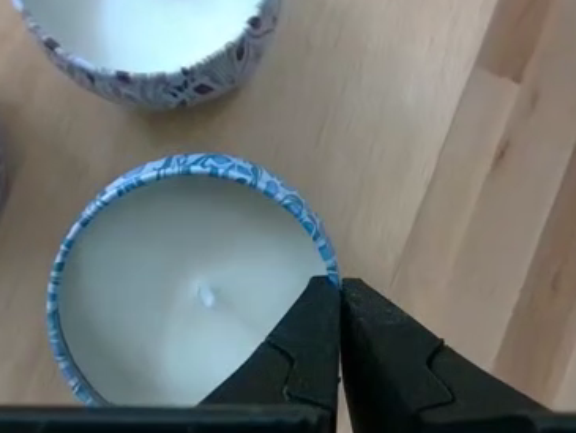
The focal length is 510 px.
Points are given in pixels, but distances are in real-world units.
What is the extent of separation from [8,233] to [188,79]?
0.070 meters

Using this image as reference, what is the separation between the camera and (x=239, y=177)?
0.106 m

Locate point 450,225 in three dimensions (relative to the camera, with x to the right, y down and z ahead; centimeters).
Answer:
(9.5, 0.5, 30.0)

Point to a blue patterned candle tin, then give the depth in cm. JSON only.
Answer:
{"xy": [183, 289], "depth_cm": 11.7}

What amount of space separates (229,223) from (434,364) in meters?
0.060

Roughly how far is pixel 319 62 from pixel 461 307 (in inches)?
8.03

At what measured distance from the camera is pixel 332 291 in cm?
9.8

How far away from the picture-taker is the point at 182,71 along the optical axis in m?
0.110

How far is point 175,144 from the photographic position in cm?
14.4

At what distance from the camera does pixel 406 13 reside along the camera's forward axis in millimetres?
149

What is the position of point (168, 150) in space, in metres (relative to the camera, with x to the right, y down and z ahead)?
(-0.034, -0.018, 0.143)

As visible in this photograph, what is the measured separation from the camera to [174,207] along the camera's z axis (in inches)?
4.50

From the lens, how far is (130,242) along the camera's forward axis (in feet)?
0.375

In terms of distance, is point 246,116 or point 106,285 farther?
point 246,116

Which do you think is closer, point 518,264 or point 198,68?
point 198,68

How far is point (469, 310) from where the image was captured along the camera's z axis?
0.984 ft

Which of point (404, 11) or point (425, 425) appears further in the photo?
point (404, 11)
